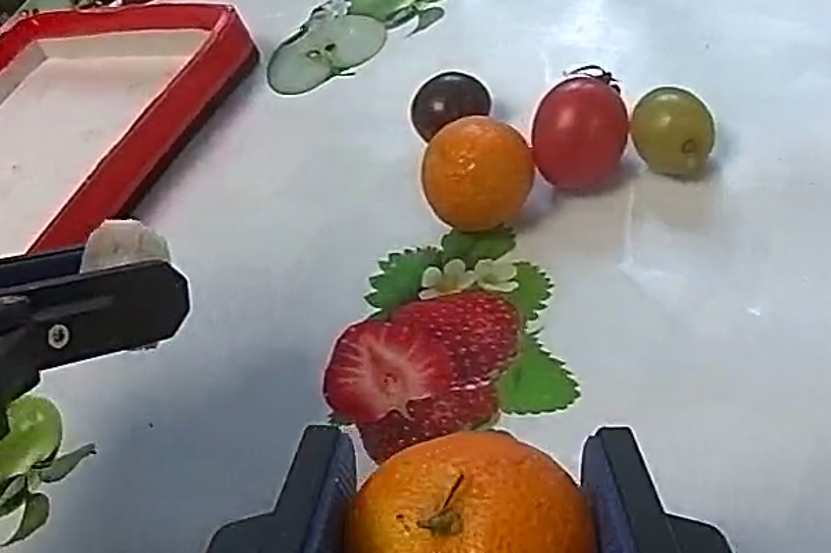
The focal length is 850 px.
To get the tray near (92,96) centred in the shot as soon as possible, should the camera turn right or left? left
If I push the tray near (92,96) from its left side, will it move away from the centre or toward the centre of the photo? toward the centre
